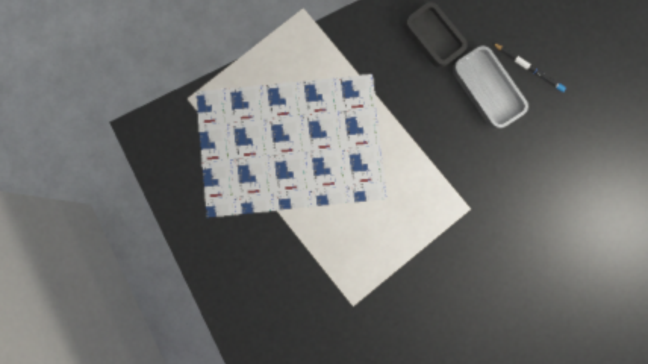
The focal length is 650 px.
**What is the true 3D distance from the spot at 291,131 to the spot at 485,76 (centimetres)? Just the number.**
33.6

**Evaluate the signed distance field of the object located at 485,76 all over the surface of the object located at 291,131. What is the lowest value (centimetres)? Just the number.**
13.5

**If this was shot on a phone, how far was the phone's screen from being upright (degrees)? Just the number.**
84

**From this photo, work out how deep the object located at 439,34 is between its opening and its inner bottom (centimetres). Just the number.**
1.5

